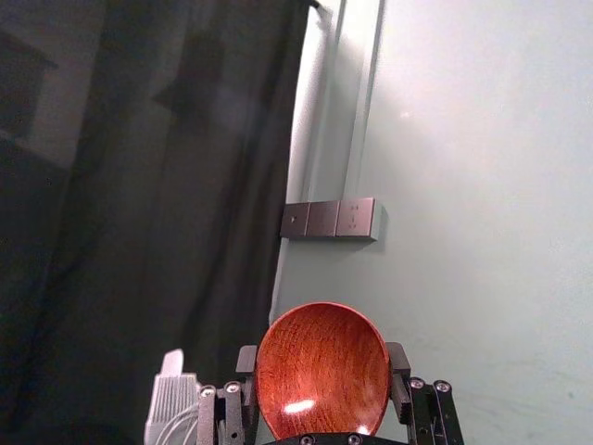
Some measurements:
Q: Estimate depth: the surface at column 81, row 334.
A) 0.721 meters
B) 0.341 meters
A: A) 0.721 meters
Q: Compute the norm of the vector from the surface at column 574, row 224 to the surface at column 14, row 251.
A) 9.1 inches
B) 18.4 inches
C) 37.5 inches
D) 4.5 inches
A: C) 37.5 inches
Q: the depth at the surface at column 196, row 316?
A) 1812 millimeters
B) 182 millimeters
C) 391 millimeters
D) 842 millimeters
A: D) 842 millimeters
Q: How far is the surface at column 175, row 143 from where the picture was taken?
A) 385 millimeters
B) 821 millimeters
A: B) 821 millimeters
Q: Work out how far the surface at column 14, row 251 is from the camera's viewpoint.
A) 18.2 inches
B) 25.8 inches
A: B) 25.8 inches
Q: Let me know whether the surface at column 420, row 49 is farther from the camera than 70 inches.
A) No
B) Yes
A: A) No
